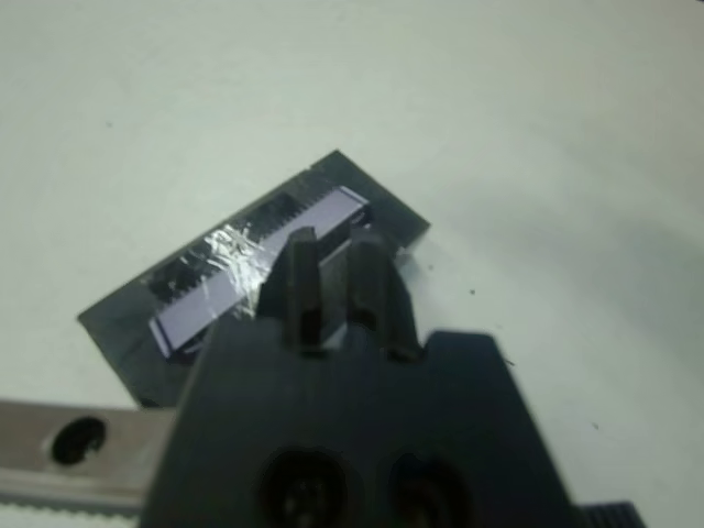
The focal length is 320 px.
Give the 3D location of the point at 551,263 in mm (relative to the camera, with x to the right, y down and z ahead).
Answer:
(93, -1, 137)

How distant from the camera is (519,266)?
0.136 meters

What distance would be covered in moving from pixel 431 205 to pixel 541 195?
0.056 m

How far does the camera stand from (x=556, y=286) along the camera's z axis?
5.23 inches

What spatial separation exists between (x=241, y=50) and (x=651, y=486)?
10.29 inches

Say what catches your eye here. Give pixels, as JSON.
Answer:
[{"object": "lid", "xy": [237, 281]}]

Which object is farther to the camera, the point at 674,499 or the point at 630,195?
the point at 630,195

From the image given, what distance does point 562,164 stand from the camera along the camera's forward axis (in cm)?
16.5

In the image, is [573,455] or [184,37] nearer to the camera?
[573,455]

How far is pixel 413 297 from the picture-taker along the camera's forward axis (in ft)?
0.411

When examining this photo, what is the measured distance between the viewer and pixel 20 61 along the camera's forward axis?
16.0cm

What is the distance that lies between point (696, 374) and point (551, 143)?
122 millimetres

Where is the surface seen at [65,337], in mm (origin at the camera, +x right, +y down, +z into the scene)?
(-87, 23, 105)

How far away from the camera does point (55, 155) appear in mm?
136

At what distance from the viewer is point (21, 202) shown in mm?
124

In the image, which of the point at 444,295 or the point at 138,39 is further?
the point at 138,39

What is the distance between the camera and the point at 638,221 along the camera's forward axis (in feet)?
0.499

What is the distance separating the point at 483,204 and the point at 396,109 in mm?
69
